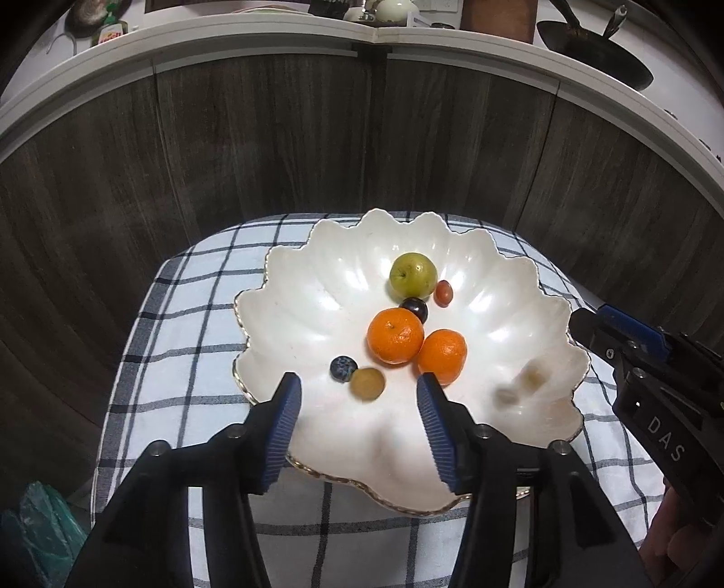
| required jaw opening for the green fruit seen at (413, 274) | 0.047 meters. |
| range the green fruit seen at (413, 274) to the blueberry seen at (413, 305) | 0.030 meters. |
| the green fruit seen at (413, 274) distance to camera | 0.256 meters. |
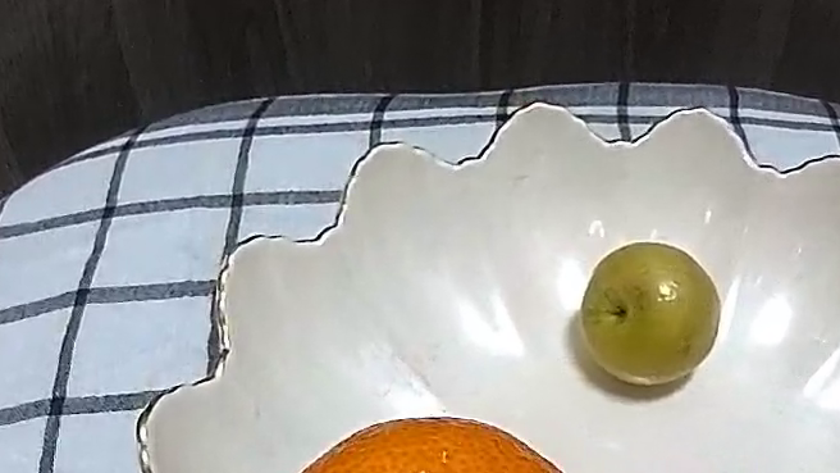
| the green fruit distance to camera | 0.246 meters. |
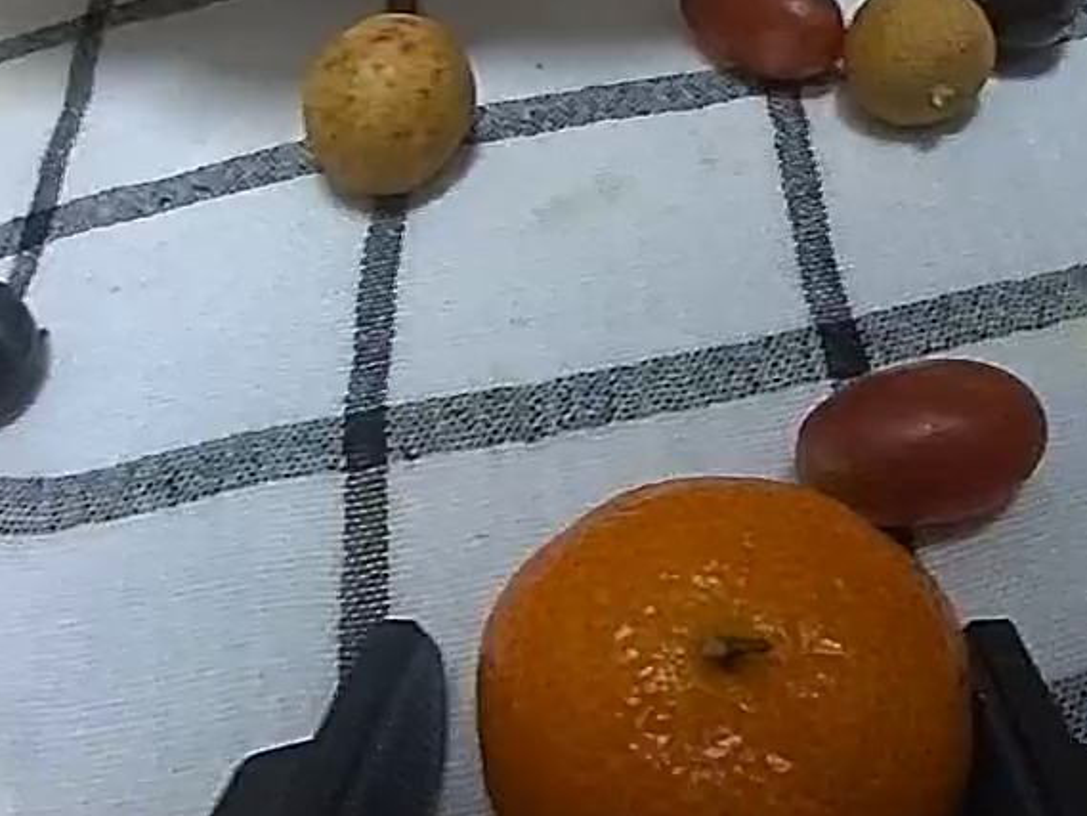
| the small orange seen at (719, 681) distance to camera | 0.092 meters. |
